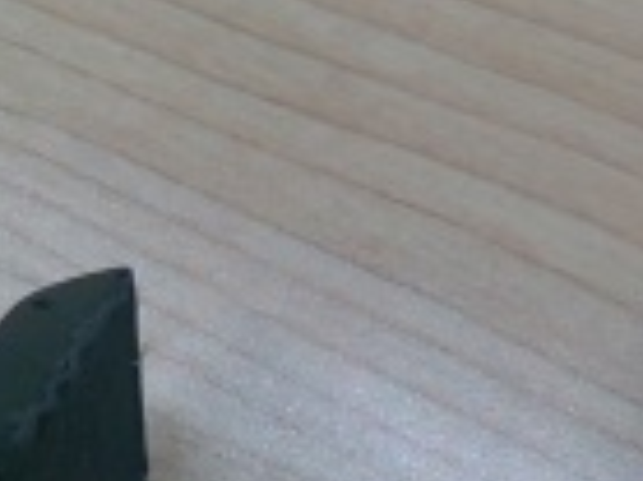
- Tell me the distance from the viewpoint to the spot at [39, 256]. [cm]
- Close to 12.1 centimetres.
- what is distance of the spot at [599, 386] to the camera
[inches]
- It's 4.3 inches away.
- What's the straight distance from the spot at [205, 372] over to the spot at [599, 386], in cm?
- Around 4.3 centimetres.
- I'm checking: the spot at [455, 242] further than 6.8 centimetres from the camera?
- Yes.
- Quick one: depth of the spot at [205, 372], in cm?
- I'd estimate 11.2 centimetres.
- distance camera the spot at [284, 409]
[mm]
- Maybe 109 millimetres.
